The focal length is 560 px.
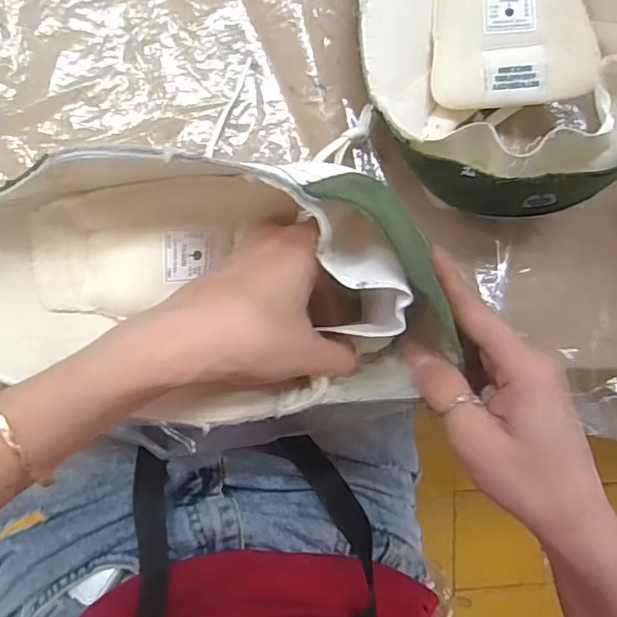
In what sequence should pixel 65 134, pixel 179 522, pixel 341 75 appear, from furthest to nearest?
pixel 179 522 → pixel 341 75 → pixel 65 134

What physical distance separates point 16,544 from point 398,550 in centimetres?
28.5

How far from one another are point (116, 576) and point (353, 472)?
192mm

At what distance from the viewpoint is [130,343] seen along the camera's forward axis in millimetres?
222

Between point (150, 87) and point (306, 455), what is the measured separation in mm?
283

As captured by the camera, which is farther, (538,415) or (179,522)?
(179,522)

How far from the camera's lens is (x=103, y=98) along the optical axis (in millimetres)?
303

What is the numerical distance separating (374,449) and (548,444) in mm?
232

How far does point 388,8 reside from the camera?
1.054 feet

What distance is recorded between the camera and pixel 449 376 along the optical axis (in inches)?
10.86

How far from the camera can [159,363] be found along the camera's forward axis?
0.222 meters

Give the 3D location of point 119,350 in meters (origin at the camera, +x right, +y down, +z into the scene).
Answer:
(-0.077, 0.016, 0.220)

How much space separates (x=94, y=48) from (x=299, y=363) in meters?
0.213

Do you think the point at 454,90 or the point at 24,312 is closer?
the point at 24,312

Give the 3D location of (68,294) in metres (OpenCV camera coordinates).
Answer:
(-0.128, -0.008, 0.286)

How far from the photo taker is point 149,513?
0.388 meters

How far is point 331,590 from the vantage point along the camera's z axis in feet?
1.291

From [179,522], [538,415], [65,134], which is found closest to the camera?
[538,415]

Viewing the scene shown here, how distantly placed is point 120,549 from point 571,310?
1.129ft

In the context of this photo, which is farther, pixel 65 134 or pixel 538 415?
pixel 65 134

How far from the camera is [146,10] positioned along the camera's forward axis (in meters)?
0.306

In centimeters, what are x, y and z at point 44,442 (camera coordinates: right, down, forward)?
(-10.2, 5.1, 20.9)

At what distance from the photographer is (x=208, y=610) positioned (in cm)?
37.3
